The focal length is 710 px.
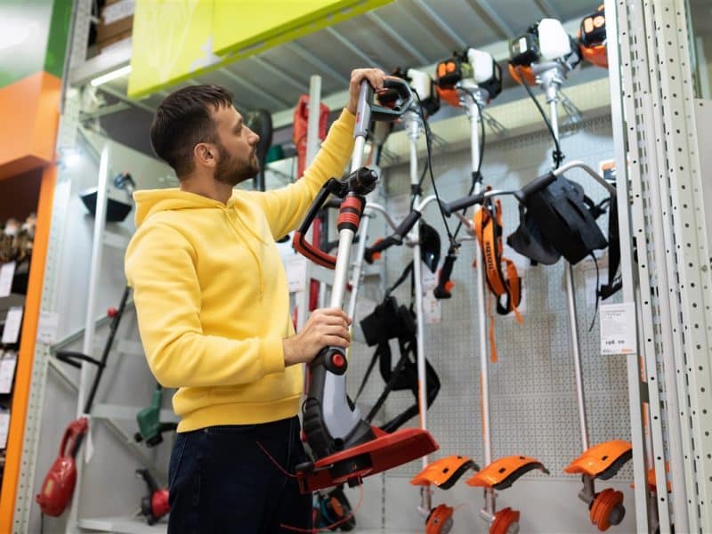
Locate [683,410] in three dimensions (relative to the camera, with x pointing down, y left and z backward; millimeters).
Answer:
(354, -808, -1745)

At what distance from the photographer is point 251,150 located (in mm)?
1748

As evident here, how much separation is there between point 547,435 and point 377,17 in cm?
195

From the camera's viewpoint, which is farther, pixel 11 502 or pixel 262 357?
pixel 11 502

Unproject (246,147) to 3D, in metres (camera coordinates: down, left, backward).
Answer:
(-0.29, 0.27, -1.74)

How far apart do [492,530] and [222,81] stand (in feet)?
8.75

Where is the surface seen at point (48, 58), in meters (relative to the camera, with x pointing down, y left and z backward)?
(-1.08, 1.59, -3.66)

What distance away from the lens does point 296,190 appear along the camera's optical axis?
198 cm

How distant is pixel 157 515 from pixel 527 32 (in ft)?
8.94

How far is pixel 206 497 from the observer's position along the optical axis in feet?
4.86

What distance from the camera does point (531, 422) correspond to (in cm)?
303

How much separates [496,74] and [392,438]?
2159 millimetres

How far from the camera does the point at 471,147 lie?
3.43m

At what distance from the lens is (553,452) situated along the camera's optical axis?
2965 millimetres

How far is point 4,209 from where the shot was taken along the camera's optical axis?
14.4 feet

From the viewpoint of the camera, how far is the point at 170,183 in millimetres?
4207

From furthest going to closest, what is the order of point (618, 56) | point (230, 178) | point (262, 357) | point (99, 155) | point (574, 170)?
1. point (99, 155)
2. point (574, 170)
3. point (618, 56)
4. point (230, 178)
5. point (262, 357)

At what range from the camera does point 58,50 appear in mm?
3701

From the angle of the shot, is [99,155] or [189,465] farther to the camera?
[99,155]

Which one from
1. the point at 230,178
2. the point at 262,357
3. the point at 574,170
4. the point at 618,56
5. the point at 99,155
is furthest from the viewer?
the point at 99,155

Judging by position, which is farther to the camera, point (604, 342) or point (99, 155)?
point (99, 155)

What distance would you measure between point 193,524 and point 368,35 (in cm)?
248

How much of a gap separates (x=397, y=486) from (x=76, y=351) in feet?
5.52
